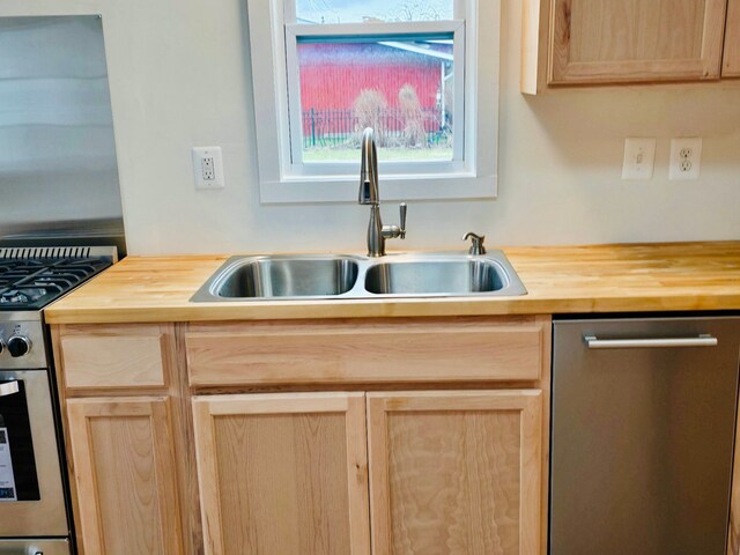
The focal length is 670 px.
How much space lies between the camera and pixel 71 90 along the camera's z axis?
1975 millimetres

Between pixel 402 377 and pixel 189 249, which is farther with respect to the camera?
pixel 189 249

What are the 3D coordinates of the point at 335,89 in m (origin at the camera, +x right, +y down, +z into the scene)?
(-0.10, -0.57, 2.05)

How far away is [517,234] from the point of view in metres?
2.06

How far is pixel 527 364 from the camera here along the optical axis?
5.04ft

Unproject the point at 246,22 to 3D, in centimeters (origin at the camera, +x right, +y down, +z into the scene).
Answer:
(-35, -73, 193)

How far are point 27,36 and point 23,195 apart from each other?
1.53 feet

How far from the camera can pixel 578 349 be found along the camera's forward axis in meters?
1.53

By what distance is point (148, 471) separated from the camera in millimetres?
1615

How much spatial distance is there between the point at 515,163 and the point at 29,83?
4.77 ft

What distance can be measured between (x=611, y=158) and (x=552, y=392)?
0.82 metres

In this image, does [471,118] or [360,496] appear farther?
[471,118]

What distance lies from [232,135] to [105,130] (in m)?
0.38

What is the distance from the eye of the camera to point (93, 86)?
1.97 meters

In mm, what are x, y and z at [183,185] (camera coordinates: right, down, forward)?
(-567, -279, 2043)

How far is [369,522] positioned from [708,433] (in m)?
0.83

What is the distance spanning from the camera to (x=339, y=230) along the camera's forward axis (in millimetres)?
2066

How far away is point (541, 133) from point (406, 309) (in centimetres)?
81

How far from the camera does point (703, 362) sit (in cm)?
153

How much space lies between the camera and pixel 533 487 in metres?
1.59

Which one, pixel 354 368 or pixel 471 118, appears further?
pixel 471 118
